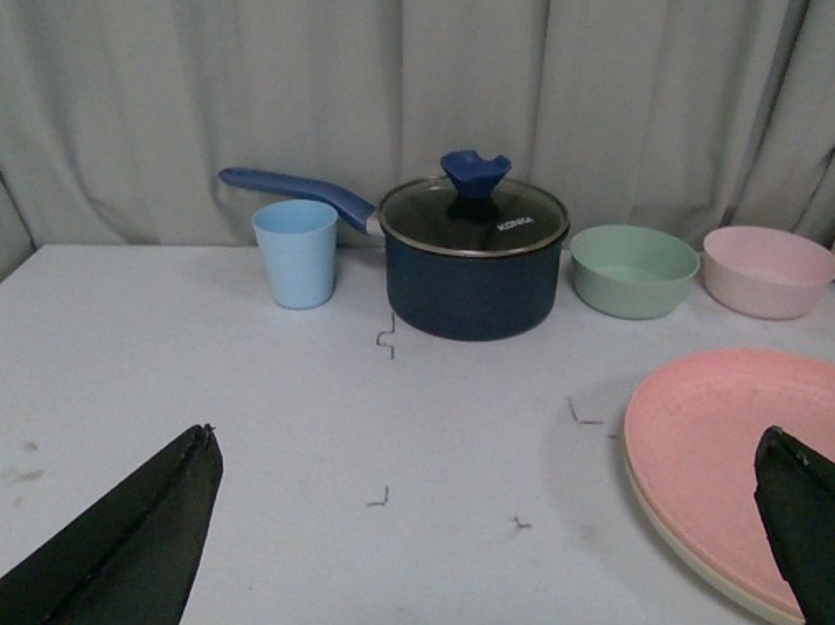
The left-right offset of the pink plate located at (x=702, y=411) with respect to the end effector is 8.0 inches right.
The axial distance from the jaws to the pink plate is 11.6 inches.
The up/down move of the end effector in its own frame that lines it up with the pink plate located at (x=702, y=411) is 9.7 inches down.
